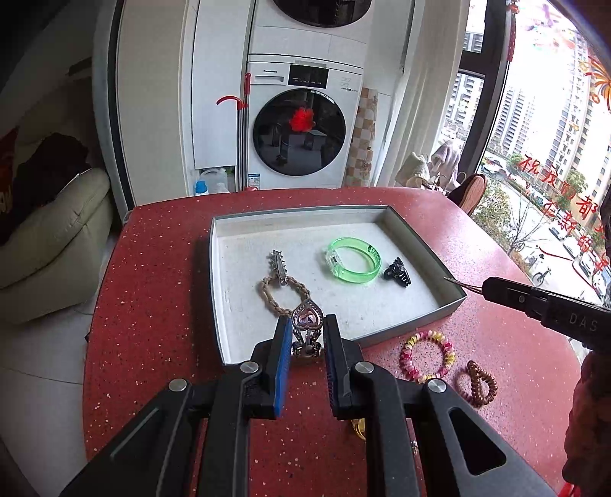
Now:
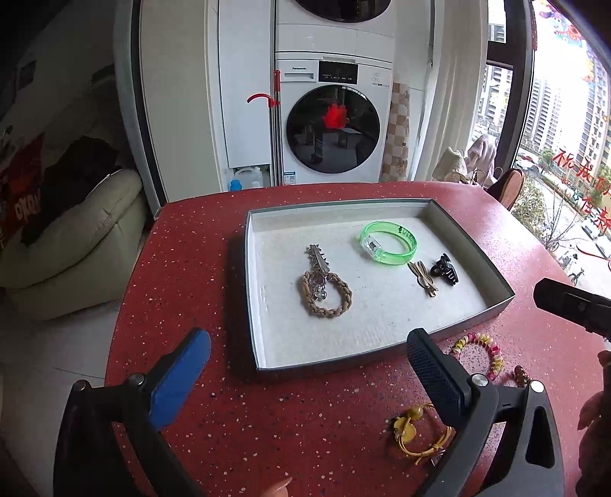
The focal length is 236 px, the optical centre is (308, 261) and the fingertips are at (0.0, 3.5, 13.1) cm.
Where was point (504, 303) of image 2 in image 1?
[456, 303]
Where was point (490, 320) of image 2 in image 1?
[442, 318]
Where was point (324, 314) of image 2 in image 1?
[284, 313]
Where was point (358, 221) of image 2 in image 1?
[317, 226]
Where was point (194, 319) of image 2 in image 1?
[163, 321]
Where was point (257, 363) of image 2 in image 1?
[222, 359]
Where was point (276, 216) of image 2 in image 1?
[239, 221]
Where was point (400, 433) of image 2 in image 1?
[357, 421]
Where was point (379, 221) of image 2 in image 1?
[338, 227]
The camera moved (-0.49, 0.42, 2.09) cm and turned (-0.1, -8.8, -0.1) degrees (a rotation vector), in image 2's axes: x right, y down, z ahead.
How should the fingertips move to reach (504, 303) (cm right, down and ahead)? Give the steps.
Same point in image 1: (456, 303)
Lens distortion: too large to triangulate
Depth by eye: about 19.3 cm
Right of the camera: about 22.0 cm
Down from the camera: about 4.7 cm
From the fingertips = (right, down, depth) - fingertips = (22.0, 4.7, 19.3) - (0.0, 3.5, 13.1) = (22.0, 1.2, 6.2) cm
Would closing now pinch that exact spot? no
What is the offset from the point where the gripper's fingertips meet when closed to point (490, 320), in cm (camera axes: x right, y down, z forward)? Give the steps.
Same point in image 1: (442, 318)
Lens distortion: too large to triangulate
Depth by eye: about 21.7 cm
Right of the camera: about 22.1 cm
Down from the camera: about 7.1 cm
From the fingertips = (right, down, depth) - fingertips = (22.1, 7.1, 21.7) - (0.0, 3.5, 13.1) = (22.1, 3.6, 8.6) cm
Would closing now pinch that exact spot? no
